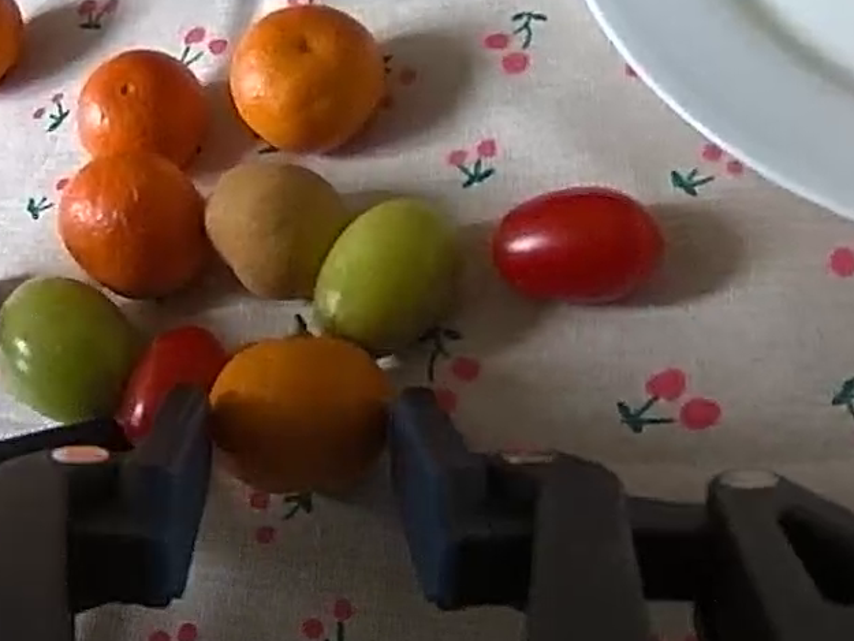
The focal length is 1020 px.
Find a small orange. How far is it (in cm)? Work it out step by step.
Position in the image: (299, 409)
Endpoints: (300, 335), (300, 494)
Size in the image = 494 - 335 = 159 px
Physical size ≈ 2.3 cm
Depth = focal length × physical size / size in the image = 1020 × 2.3 / 159 = 14.8 cm
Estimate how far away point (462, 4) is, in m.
0.234
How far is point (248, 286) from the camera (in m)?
0.199
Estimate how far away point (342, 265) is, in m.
0.181
